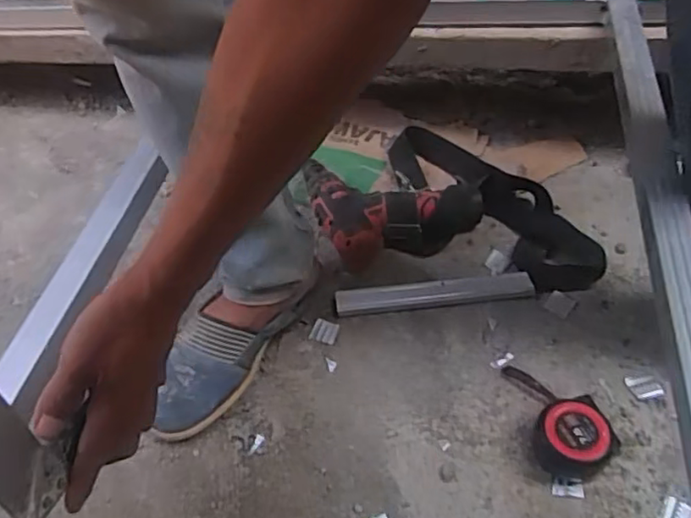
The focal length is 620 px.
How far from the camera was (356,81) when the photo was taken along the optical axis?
0.297 m

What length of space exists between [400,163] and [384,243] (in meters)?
0.149

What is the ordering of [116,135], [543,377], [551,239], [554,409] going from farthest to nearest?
[116,135], [551,239], [543,377], [554,409]

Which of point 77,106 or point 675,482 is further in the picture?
point 77,106

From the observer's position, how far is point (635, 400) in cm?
64.9

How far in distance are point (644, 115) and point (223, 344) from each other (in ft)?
1.557

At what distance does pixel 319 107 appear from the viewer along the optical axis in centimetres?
30.6

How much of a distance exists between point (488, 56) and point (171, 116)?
493 millimetres

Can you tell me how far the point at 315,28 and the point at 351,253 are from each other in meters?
0.489

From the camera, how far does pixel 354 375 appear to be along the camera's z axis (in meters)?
0.684

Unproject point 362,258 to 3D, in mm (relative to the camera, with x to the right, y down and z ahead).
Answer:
(20, -1, 757)

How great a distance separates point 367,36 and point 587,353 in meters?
0.528

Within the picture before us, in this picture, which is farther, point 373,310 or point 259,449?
point 373,310

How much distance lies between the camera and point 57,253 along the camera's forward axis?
0.799 meters

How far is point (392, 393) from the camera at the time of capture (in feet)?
2.193

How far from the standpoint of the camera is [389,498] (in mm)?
594

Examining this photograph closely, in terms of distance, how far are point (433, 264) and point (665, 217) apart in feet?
1.019

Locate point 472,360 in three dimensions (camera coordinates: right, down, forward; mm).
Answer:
(140, 112, 687)

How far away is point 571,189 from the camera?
856 millimetres

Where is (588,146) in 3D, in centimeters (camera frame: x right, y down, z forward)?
(34.8, -16.1, 89.3)

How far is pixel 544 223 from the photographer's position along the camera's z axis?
805 mm

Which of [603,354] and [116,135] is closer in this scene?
[603,354]

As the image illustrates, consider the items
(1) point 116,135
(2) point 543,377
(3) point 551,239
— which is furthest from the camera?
(1) point 116,135
